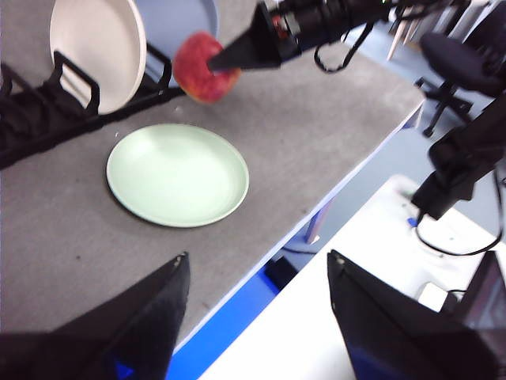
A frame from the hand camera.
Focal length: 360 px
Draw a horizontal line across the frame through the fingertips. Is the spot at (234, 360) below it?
Yes.

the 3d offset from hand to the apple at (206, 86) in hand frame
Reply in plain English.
I'd say 7.0 cm left, 3.3 cm up and 38.5 cm forward.

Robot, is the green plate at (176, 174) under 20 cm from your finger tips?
no

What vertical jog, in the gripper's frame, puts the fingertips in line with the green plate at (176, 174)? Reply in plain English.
The TCP, moving up or down in the end effector's frame to center on the green plate at (176, 174), needs to go 9.5 cm down.

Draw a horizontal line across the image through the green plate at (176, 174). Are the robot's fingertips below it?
Yes.

